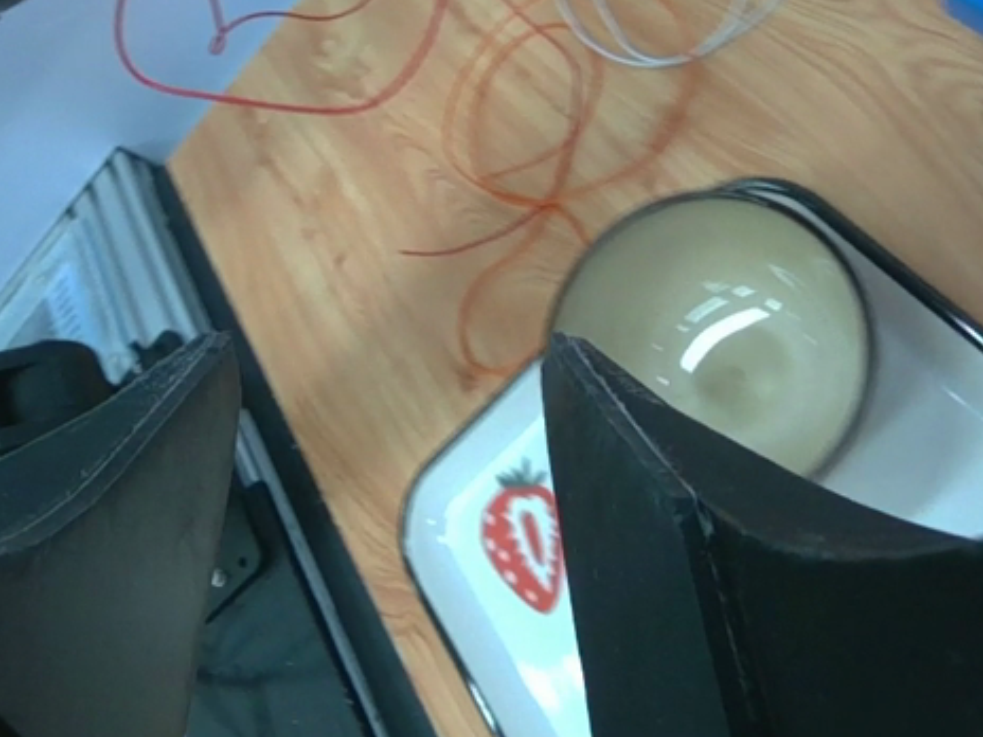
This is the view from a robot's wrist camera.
Query: If air were blown at the strawberry-print tray at x=975, y=450 from the outside inward toward the photo's middle, which way would the strawberry-print tray at x=975, y=450 be pushed, left or right?
[A] left
[B] right
Result: A
Query: Suppose a robot must pull the strawberry-print tray at x=975, y=450, not push it, so it lines up with the image centre. Which side of the strawberry-print tray at x=975, y=450 should the gripper hold, right or left?
[A] right
[B] left
Result: B
